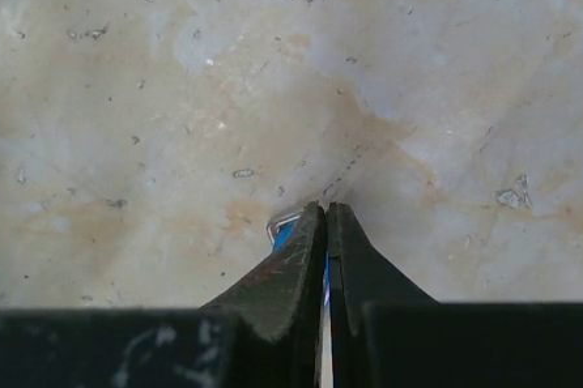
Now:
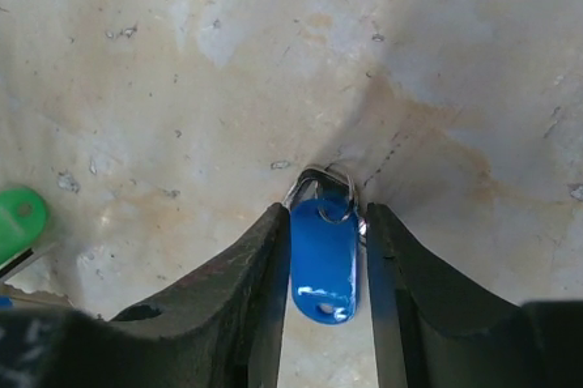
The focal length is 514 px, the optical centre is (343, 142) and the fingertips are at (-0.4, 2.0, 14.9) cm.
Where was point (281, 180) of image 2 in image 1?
[242, 189]
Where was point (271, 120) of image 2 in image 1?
[240, 130]
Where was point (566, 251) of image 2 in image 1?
[490, 248]
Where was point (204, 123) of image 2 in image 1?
[167, 130]
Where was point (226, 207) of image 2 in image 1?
[178, 216]
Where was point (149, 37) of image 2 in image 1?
[119, 40]
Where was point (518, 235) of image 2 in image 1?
[453, 235]
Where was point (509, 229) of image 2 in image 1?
[446, 230]
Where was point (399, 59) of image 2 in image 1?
[367, 80]
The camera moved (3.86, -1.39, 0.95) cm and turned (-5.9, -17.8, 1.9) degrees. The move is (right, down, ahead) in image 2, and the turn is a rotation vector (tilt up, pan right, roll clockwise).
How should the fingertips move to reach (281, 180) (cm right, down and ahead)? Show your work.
Match in image 1: (242, 189)
Lens distortion: small
Corrected for the turn = (242, 189) rotated by (5.9, 17.8, -1.9) degrees = (404, 136)
Shift in x = 404 - 281 = 123 px
Pixels from centre = 404 - 343 = 61 px
Depth = (focal length * move right - pixels from centre * move ahead) / shift = (514 * 3.86 - 61 * 0.95) / 123 = (1984.04 - 57.95) / 123 = 1926.09 / 123 = 15.7 cm
Right of the camera = (x - centre x) * depth / focal length = (281 - 343) * 15.7 / 514 = -1.9 cm
Down from the camera = (y - centre y) * depth / focal length = (180 - 142) * 15.7 / 514 = 1.2 cm
From the fingertips = (right, down, depth) - fingertips = (-1.9, 1.2, 15.7) - (-0.4, 2.0, 14.9) = (-1.5, -0.8, 0.8) cm
Between the fingers? maybe
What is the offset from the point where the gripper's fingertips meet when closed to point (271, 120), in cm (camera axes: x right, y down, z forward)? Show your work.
Match in image 1: (240, 130)
Lens distortion: small
Corrected for the turn = (240, 130) rotated by (5.9, 17.8, -1.9) degrees = (400, 78)
Shift in x = 400 - 271 = 129 px
Pixels from centre = 400 - 343 = 57 px
Depth = (focal length * move right - pixels from centre * move ahead) / shift = (514 * 3.86 - 57 * 0.95) / 129 = (1984.04 - 54.15) / 129 = 1929.89 / 129 = 15.0 cm
Right of the camera = (x - centre x) * depth / focal length = (271 - 343) * 15.0 / 514 = -2.1 cm
Down from the camera = (y - centre y) * depth / focal length = (120 - 142) * 15.0 / 514 = -0.6 cm
From the fingertips = (right, down, depth) - fingertips = (-2.1, -0.6, 15.0) - (-0.4, 2.0, 14.9) = (-1.7, -2.6, 0.1) cm
Between the fingers? no
